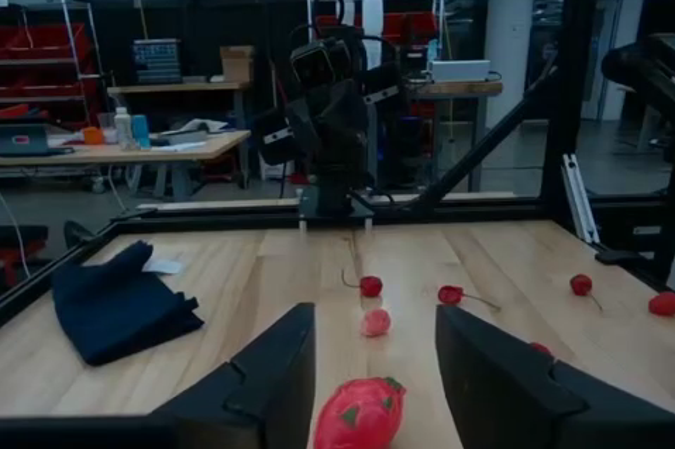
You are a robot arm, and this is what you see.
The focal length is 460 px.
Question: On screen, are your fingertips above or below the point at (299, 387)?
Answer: above

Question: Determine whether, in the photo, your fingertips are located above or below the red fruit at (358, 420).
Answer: above

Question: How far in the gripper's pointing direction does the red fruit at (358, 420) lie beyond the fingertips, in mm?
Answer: 134 millimetres

